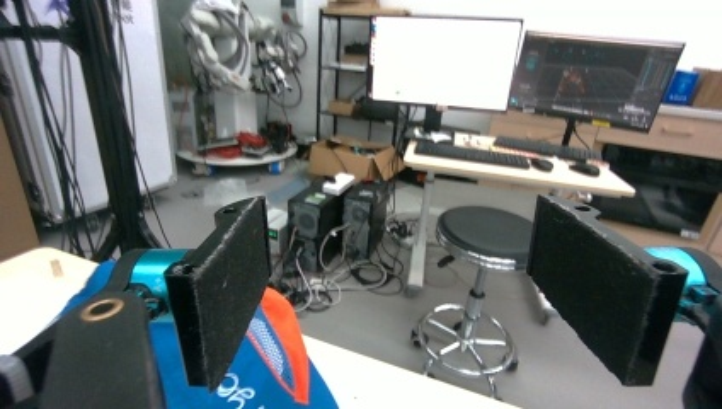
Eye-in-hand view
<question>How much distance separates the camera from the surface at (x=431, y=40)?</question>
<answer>It's about 60.2 inches away.</answer>
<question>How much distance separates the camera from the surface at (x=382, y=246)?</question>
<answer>It's about 82.0 inches away.</answer>
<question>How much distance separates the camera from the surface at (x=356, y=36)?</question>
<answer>It's about 123.1 inches away.</answer>
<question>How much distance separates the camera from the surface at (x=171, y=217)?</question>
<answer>It's about 87.3 inches away.</answer>
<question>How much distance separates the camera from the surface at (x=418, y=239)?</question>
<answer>It's about 77.2 inches away.</answer>
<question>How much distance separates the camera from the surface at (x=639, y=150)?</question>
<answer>It's about 82.9 inches away.</answer>
